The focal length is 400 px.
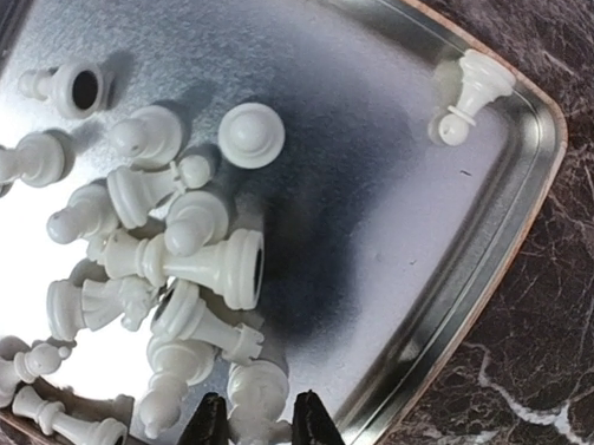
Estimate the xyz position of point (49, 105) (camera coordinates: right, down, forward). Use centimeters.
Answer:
(-6.8, -3.2, 9.3)

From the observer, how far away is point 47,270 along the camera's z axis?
0.339 feet

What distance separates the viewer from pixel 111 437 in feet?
0.344

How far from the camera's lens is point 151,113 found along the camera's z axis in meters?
0.091

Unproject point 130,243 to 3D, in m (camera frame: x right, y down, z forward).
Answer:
(-0.041, 0.006, 0.094)

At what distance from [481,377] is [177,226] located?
108 mm

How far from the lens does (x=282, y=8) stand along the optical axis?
93 millimetres

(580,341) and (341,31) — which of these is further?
(580,341)

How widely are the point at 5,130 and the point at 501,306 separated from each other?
16.0 centimetres

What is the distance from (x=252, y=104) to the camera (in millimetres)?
93

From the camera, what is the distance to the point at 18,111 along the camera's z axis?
0.305 feet

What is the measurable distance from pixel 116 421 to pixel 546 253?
147mm

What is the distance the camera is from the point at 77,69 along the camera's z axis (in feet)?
0.265

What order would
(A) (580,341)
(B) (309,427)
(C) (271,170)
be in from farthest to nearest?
(A) (580,341)
(C) (271,170)
(B) (309,427)

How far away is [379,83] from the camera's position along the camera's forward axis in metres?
0.099

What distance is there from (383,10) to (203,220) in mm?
70

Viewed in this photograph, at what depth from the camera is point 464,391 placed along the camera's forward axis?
122 mm

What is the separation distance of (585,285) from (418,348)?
0.068 m

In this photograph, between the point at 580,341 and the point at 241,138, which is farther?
the point at 580,341

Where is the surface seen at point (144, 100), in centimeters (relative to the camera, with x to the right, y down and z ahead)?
(-3.9, -3.1, 9.6)

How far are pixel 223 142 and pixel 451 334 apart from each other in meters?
0.078

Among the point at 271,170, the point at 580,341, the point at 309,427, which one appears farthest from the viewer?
the point at 580,341

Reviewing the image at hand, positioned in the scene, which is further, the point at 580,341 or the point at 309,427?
the point at 580,341
